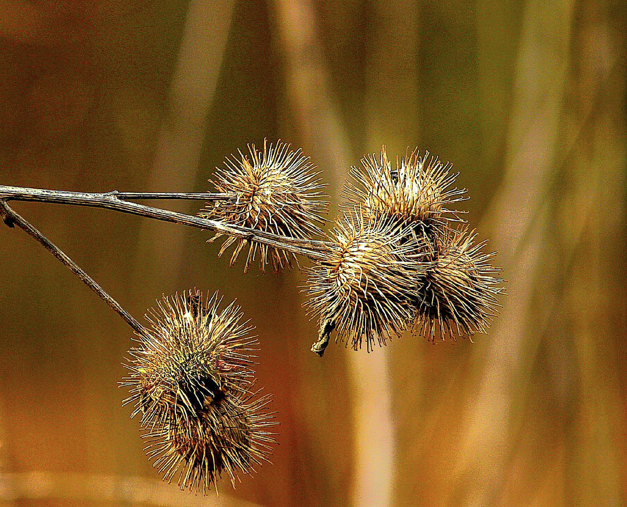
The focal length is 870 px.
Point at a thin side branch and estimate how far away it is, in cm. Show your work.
Pixel: (173, 196)
Edges: (107, 194), (236, 196)
Span in the image = sqrt((236 - 107)^2 + (196 - 194)^2) = 129 px
Real span ≈ 2.3 cm
Depth = focal length * real span / span in the image = 870 * 2.3 / 129 = 15.5 cm
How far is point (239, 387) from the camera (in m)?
0.16
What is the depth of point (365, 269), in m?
0.15
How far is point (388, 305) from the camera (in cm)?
15.0
